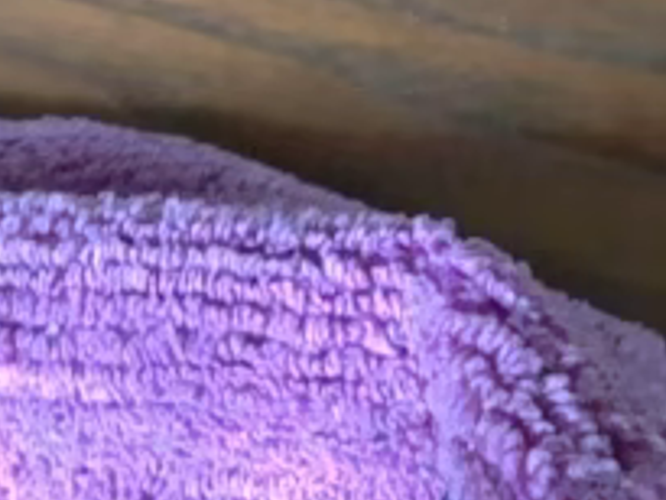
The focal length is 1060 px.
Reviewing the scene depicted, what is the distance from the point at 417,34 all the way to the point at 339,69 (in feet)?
0.047

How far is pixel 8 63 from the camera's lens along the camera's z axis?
0.202 metres

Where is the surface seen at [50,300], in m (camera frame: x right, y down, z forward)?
(-0.036, 0.006, 0.148)

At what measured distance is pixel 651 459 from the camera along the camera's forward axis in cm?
8.4

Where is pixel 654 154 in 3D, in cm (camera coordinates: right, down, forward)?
(4.6, -1.4, 14.6)

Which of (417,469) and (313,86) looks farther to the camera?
(313,86)

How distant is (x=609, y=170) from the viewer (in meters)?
0.149

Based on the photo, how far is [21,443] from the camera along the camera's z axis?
157mm

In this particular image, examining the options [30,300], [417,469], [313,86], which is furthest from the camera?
[313,86]

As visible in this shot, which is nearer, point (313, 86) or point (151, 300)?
point (151, 300)

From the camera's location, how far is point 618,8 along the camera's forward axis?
153 mm

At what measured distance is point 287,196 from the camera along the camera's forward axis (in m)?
0.161

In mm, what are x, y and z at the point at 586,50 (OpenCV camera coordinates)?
(38, -30, 153)

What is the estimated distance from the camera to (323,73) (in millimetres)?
173

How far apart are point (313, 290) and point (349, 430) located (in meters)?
0.017

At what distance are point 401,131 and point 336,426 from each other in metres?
0.052

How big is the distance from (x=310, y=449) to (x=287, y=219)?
2.9cm

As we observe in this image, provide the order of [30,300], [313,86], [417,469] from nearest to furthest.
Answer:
[417,469] → [30,300] → [313,86]

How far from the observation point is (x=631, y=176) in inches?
5.78

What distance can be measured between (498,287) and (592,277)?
4.4cm

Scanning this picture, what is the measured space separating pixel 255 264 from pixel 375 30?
5.5 centimetres

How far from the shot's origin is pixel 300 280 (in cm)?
13.0
